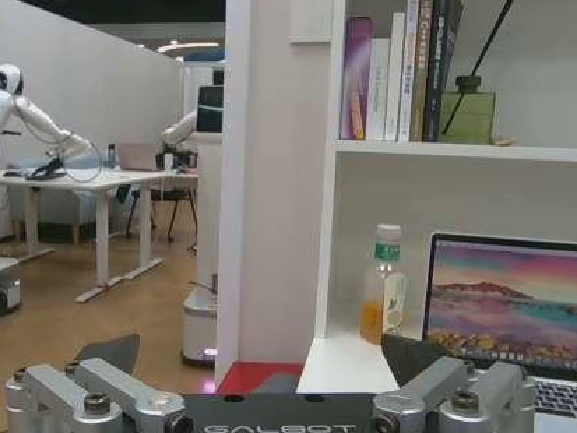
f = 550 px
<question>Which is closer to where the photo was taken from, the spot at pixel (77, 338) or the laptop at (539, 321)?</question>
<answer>The laptop at (539, 321) is in front.</answer>
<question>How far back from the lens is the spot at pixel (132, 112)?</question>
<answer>Roughly 592.1 centimetres from the viewpoint.</answer>
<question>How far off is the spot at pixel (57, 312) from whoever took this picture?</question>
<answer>302.2 centimetres.</answer>
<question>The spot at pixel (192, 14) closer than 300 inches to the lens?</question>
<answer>Yes</answer>
